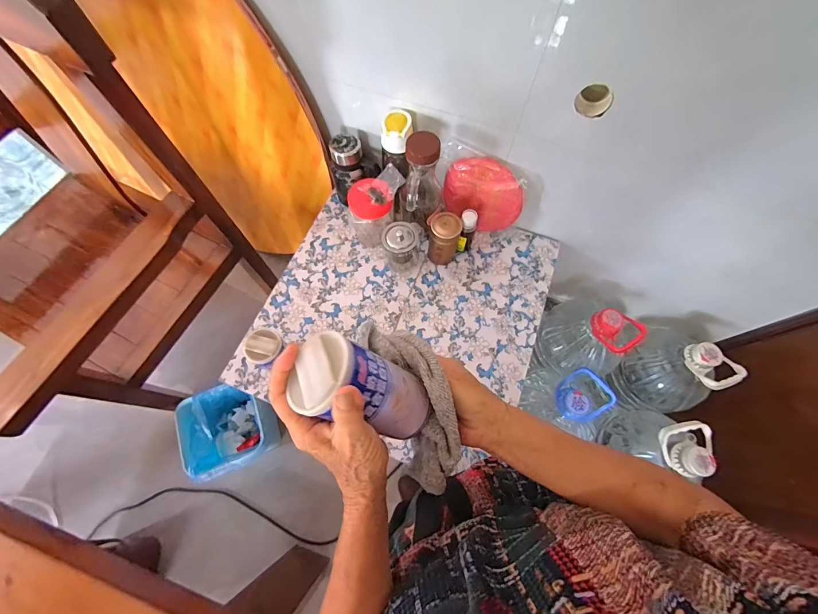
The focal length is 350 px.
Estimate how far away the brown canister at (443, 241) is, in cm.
77.4
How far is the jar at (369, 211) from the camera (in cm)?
78.3
